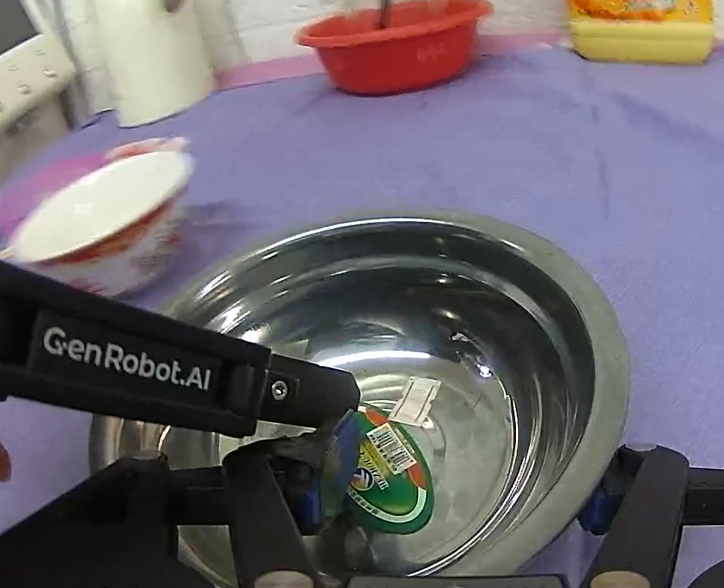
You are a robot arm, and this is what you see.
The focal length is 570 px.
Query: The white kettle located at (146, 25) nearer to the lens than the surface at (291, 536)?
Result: no
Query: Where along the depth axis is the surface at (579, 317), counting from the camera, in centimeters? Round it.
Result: about 12 cm
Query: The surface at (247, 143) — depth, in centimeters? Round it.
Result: about 46 cm
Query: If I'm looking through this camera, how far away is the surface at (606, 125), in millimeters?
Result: about 345 mm
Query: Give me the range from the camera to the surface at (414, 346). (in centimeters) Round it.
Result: about 16 cm
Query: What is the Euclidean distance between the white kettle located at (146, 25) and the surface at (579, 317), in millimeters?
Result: about 597 mm
